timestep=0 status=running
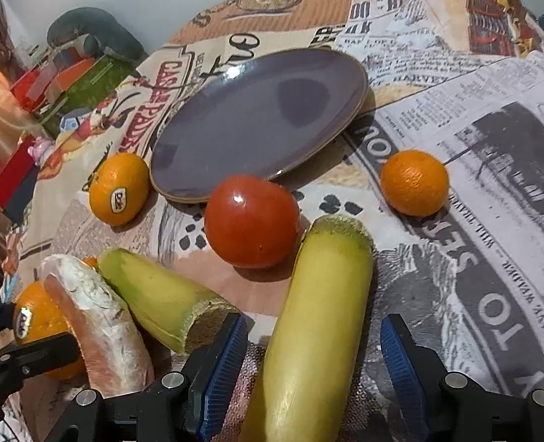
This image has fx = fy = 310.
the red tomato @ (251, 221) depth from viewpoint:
5 in
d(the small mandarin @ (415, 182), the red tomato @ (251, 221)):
3 in
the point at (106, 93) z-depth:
51 in
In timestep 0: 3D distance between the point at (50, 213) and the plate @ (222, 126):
11 in
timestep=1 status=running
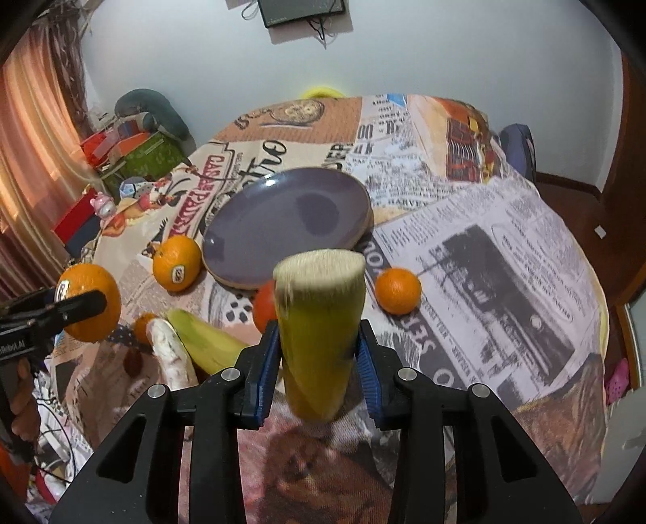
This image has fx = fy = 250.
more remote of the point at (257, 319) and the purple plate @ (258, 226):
the purple plate @ (258, 226)
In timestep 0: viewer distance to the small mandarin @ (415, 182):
5 in
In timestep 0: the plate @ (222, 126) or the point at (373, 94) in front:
the point at (373, 94)
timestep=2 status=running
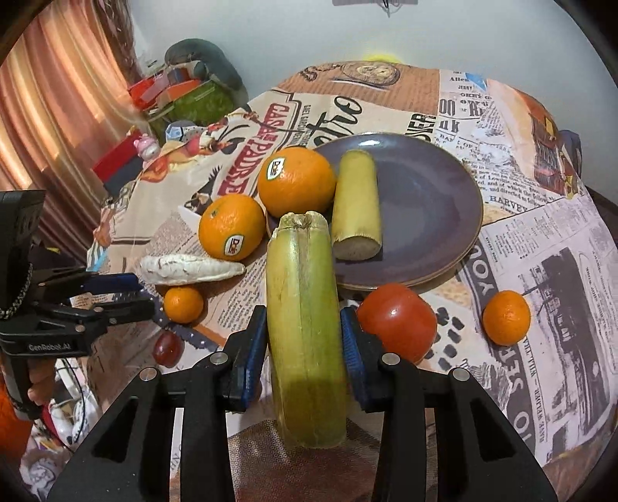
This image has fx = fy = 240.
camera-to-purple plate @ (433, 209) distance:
7 in
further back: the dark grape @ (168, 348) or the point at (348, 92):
the point at (348, 92)
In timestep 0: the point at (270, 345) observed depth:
4 in
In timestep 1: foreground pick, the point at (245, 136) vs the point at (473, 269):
the point at (473, 269)
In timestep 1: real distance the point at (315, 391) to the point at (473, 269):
7 in
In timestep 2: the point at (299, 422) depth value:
3 in
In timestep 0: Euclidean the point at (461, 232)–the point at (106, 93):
64 in
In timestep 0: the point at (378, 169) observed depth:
7 in
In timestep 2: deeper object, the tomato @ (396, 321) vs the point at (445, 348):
the point at (445, 348)
